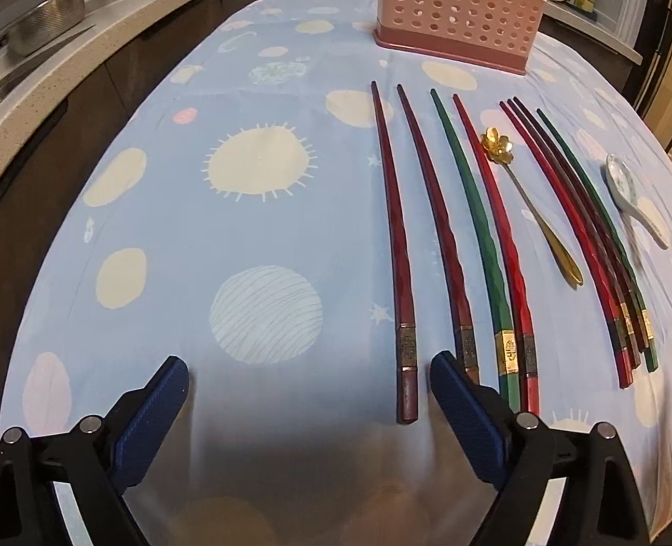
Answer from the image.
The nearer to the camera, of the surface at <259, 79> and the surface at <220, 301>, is the surface at <220, 301>.
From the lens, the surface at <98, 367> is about 114mm away.
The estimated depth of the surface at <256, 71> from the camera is 237mm.
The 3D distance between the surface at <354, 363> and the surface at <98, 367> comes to 118mm.
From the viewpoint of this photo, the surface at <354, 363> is 124mm away.
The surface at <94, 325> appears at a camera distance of 124mm.
